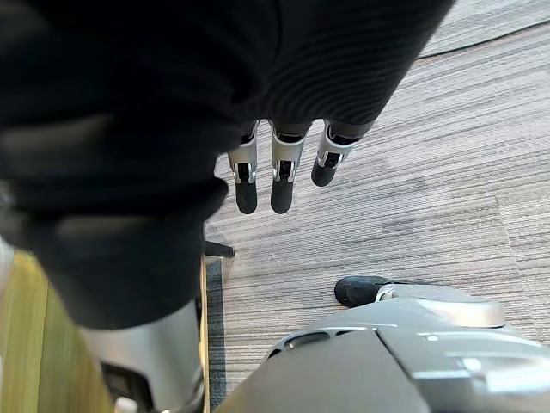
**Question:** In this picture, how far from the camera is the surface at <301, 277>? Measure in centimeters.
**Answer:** approx. 56.4 cm

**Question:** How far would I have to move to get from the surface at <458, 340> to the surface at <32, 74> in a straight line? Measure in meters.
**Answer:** approx. 0.154 m

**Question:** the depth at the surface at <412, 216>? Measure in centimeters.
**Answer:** approx. 50.0 cm

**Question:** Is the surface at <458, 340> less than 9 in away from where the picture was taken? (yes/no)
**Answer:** yes

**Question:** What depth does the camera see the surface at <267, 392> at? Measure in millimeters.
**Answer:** approx. 75 mm

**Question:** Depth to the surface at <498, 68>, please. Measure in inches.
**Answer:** approx. 19.2 in

